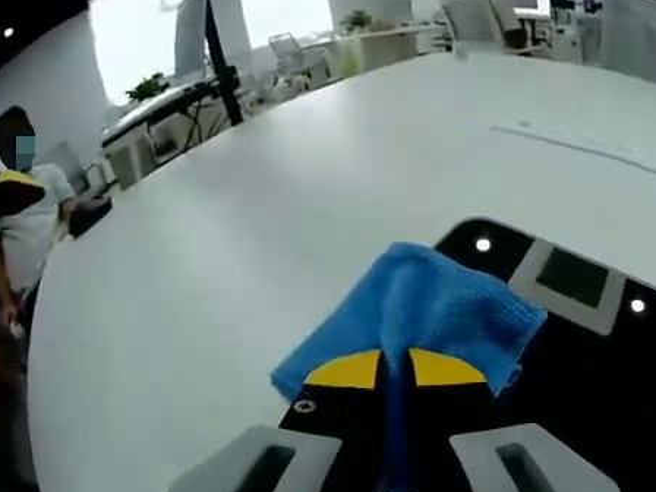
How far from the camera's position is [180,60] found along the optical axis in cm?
64.4

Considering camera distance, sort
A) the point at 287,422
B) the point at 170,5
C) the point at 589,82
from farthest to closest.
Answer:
the point at 170,5
the point at 589,82
the point at 287,422

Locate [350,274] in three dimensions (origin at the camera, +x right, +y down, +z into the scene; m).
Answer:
(0.014, 0.017, 0.188)

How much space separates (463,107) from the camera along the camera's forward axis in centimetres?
36.6

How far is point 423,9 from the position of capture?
425.7cm

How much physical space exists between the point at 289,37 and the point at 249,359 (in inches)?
163.39

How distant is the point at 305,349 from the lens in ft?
0.45

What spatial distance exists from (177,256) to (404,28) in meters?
3.91

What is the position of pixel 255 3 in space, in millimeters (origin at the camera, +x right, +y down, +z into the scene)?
(-1267, -3532, 3491)

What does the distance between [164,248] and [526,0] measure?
2.98 meters

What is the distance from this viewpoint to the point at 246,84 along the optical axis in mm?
3932

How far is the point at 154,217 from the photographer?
336 millimetres

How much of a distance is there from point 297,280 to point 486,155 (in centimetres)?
20.6

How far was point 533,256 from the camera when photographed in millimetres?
148

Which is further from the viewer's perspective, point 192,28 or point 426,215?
point 192,28

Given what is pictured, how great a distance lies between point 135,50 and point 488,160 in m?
4.48

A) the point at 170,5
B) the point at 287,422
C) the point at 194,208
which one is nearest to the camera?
the point at 287,422

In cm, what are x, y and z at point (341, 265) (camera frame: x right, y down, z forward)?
(0.9, 1.3, 19.6)

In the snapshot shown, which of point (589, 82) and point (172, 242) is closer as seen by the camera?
point (172, 242)

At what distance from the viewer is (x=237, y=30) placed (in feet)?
11.78

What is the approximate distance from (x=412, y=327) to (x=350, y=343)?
0.03 metres

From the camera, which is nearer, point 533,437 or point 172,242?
point 533,437

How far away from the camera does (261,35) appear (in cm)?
379.3
